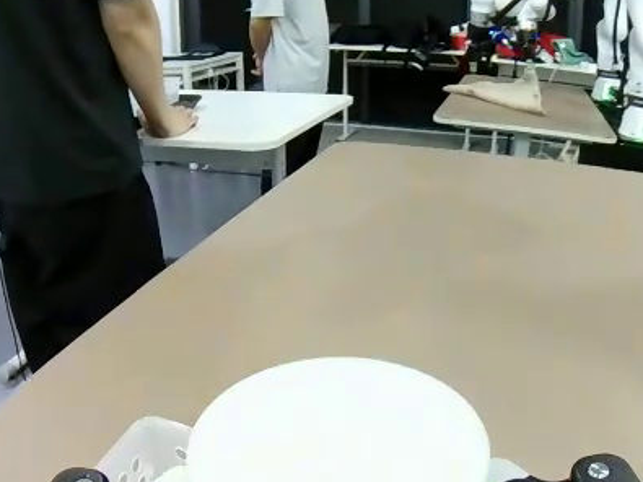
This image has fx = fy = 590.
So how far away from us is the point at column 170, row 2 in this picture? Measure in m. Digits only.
5.502

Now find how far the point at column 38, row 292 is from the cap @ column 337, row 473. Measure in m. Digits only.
1.135

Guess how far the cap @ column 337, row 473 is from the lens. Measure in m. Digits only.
0.090

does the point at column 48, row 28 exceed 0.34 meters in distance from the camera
yes

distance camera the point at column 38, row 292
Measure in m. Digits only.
1.073

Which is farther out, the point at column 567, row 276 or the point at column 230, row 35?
point at column 230, row 35

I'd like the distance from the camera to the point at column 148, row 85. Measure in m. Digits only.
1.034

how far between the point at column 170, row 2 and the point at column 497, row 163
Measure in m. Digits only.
5.392

